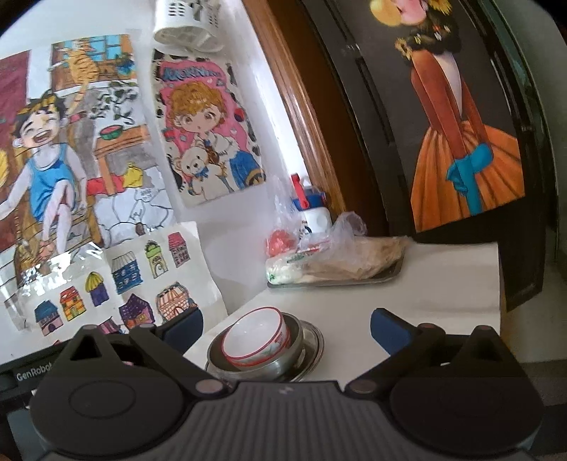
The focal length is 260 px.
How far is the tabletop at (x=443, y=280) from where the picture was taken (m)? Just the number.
0.384
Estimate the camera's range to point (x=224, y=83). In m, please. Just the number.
0.577
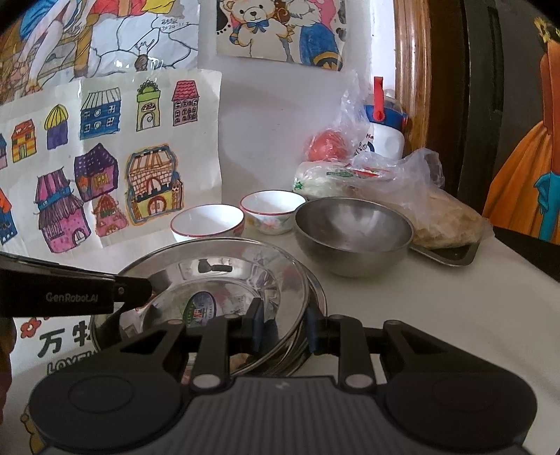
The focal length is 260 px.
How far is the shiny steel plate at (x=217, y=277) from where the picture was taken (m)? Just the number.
0.202
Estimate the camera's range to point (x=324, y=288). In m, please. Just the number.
0.243
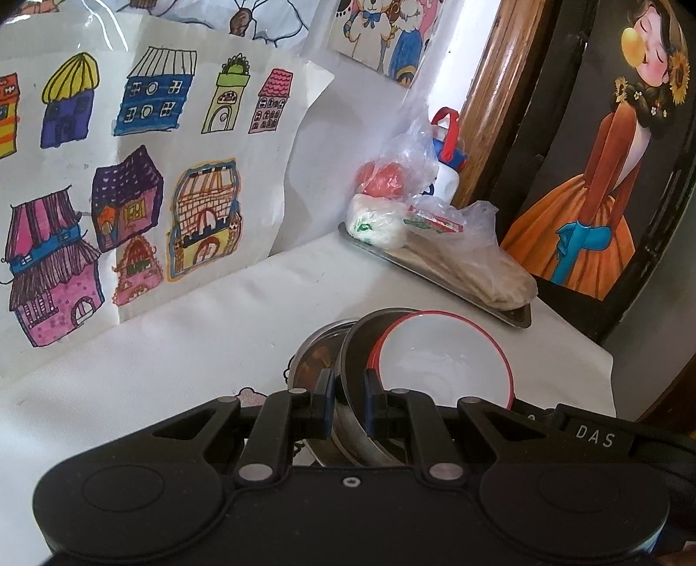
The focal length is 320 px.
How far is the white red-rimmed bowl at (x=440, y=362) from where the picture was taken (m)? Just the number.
0.197
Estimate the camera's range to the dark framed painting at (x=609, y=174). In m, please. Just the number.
0.685
